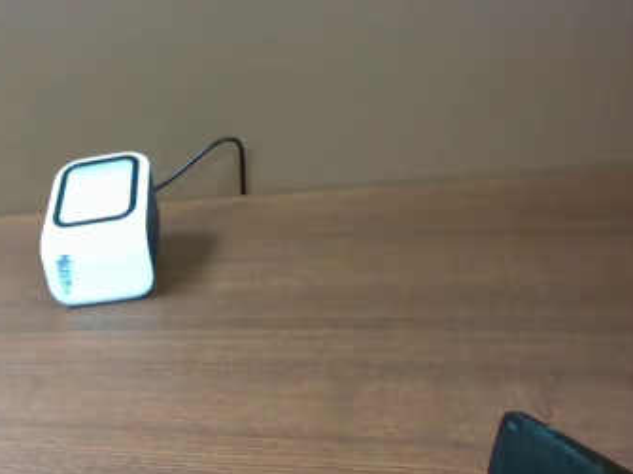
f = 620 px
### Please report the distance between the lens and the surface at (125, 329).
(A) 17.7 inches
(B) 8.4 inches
A

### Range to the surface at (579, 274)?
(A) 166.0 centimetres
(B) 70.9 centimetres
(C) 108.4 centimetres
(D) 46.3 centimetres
D

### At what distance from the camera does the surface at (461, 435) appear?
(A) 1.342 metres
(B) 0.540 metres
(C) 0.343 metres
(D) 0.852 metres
C

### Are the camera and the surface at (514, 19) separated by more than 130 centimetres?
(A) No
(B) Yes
A

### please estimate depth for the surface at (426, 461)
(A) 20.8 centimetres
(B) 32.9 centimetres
B

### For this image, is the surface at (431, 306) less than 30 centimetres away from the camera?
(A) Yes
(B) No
B

